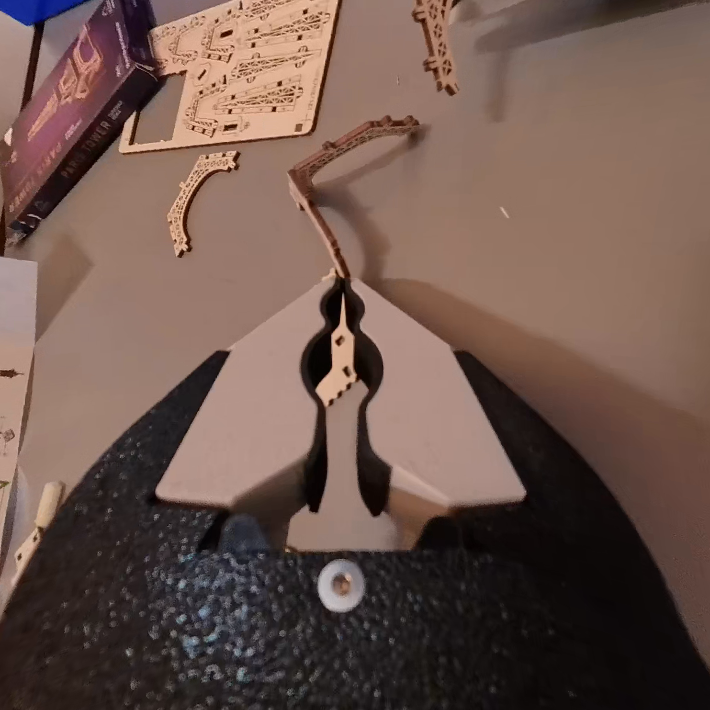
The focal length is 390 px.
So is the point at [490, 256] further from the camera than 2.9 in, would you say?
yes
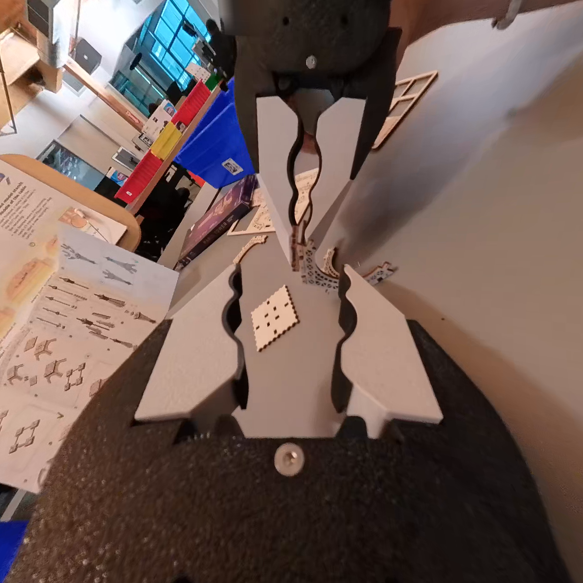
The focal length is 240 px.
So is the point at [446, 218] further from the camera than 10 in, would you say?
no
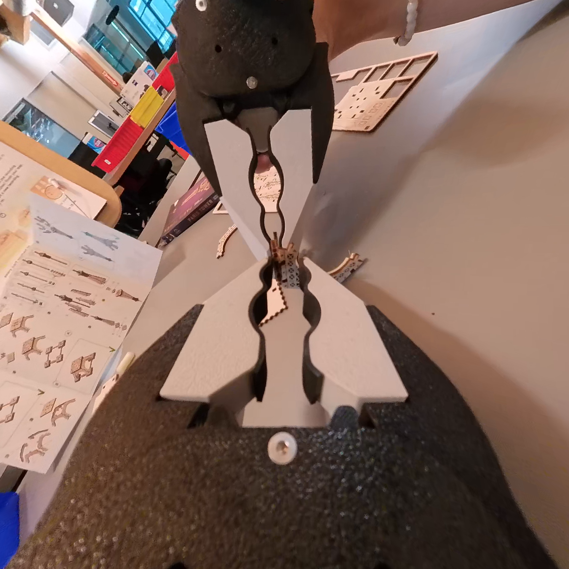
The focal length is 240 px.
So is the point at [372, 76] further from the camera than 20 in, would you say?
no
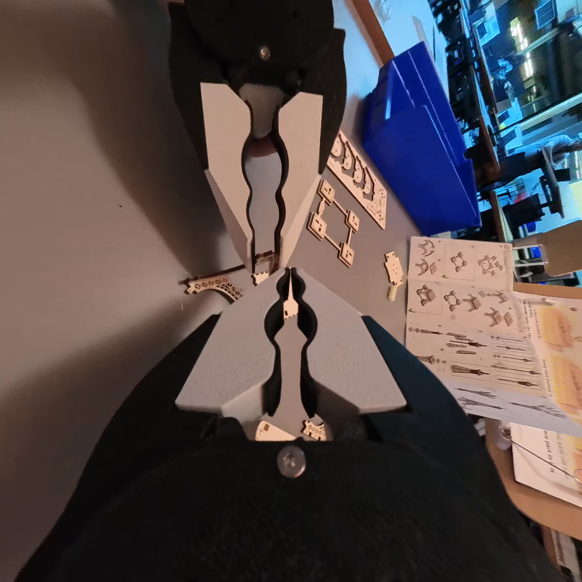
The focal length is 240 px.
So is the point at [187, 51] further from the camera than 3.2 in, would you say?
yes
